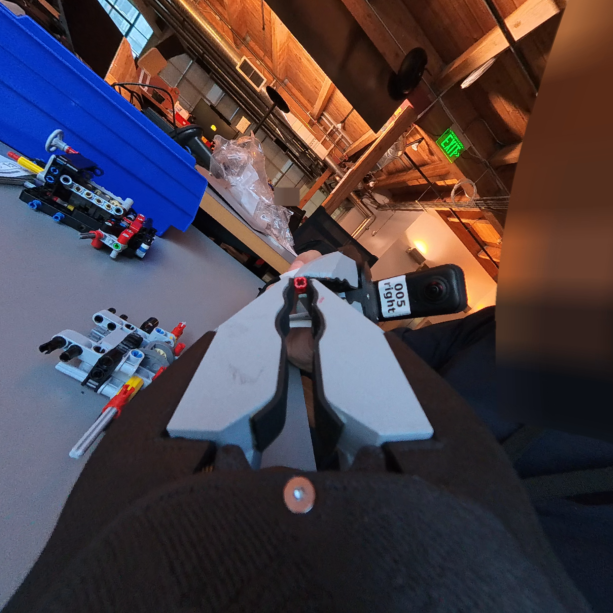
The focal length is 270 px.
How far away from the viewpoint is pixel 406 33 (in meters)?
3.150

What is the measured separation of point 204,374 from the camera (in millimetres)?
78

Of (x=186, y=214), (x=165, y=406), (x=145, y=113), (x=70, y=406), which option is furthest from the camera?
(x=145, y=113)

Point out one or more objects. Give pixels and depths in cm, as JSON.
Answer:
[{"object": "blue bin", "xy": [84, 98], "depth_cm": 26.3}, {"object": "white-and-black gear assembly", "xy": [115, 353], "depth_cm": 13.4}, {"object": "small red bush", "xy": [299, 284], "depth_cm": 13.8}, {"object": "grey table", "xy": [66, 280], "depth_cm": 18.4}]

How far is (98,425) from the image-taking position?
0.368ft

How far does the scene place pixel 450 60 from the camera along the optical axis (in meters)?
3.188

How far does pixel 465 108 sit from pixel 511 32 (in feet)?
3.779

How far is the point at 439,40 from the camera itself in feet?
10.177

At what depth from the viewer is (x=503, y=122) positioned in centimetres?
331.2

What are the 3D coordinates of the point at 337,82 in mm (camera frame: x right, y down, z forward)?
(398, -2884, 3501)

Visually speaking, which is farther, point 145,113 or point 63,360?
point 145,113

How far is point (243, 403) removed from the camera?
7.0 cm

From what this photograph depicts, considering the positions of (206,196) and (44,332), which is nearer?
(44,332)

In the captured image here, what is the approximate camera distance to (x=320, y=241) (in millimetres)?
1319

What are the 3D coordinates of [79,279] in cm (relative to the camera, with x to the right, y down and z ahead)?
(-16.6, -2.0, 19.4)

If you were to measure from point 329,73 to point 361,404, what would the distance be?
454.4 cm

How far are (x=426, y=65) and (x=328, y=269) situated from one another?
4.442m

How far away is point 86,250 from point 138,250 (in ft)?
0.154
